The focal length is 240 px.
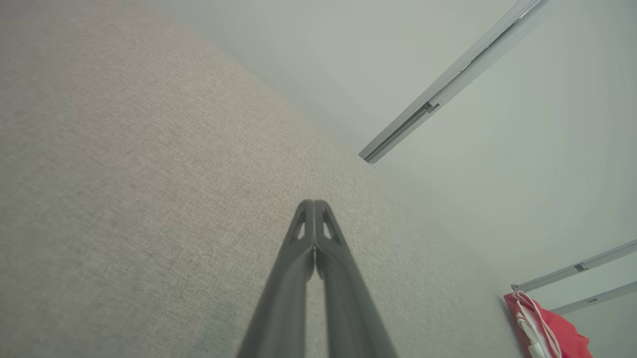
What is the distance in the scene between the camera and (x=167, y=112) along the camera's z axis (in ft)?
0.73

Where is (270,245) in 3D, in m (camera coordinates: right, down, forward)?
(-0.037, 0.060, 0.201)

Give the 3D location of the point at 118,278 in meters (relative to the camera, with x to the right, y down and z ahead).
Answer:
(-0.108, 0.058, 0.130)

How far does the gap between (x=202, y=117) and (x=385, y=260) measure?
25.2 cm

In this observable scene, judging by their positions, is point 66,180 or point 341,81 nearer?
point 66,180

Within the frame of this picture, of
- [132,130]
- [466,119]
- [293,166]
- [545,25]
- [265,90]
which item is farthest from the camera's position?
[466,119]

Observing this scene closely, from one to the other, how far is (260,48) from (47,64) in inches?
19.40

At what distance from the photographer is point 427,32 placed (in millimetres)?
550

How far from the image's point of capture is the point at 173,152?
0.655 feet

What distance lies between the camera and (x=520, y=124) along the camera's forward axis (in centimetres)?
65.6

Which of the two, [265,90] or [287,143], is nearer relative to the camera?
[287,143]

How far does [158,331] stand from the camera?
0.13m

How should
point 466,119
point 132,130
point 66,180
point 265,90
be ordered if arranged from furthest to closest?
point 466,119 > point 265,90 > point 132,130 > point 66,180

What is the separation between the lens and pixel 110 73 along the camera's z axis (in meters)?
0.21

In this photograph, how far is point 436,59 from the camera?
58.4cm

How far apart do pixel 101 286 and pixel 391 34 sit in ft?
2.11

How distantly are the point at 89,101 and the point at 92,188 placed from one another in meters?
0.08

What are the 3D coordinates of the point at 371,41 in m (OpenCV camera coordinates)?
(0.130, -0.308, 0.574)

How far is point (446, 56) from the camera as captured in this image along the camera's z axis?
576 millimetres

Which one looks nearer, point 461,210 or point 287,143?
point 287,143

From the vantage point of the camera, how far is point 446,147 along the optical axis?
2.388 ft

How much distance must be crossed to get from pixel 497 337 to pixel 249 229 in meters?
0.40

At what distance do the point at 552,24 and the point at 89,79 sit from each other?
2.701ft
